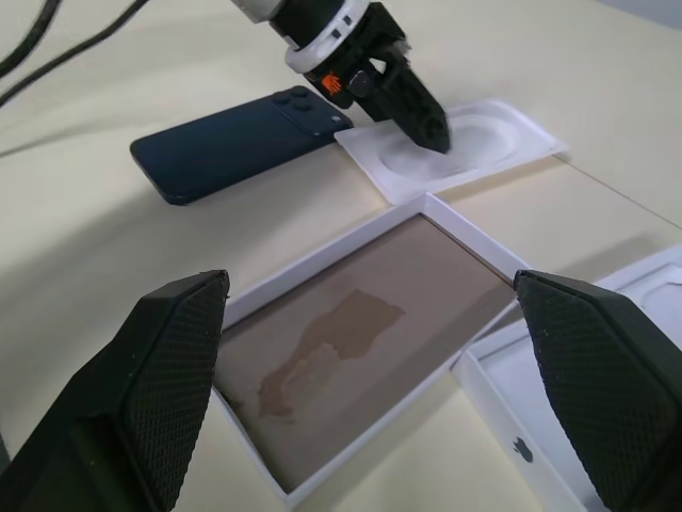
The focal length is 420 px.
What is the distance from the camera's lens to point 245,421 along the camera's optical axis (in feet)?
0.619

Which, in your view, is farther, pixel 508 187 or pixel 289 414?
pixel 508 187

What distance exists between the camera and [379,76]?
27.8 cm

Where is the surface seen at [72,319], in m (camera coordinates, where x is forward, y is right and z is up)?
(0.227, -0.143, -0.035)

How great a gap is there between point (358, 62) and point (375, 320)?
166 millimetres

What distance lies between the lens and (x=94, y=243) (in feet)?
0.857

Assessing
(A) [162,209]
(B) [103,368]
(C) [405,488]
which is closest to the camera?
(B) [103,368]

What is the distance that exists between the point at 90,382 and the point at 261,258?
0.640ft

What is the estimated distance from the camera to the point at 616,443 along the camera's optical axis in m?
0.066

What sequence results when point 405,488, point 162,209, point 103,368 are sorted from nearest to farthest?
point 103,368 < point 405,488 < point 162,209

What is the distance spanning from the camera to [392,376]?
0.204 m

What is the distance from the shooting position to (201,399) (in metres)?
0.081

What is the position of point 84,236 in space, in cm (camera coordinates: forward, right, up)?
(26.5, -16.0, 1.2)

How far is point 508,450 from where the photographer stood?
0.180 metres

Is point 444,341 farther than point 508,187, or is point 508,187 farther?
point 508,187

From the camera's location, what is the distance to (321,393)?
0.199m

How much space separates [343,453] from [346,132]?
0.240 metres

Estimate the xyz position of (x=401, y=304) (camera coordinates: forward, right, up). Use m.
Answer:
(0.233, 0.036, -0.027)

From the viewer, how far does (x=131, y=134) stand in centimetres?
33.5

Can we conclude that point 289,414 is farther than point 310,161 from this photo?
No

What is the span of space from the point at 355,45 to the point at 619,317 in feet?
0.790

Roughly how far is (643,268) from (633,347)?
221 millimetres

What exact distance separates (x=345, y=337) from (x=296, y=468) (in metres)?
0.067
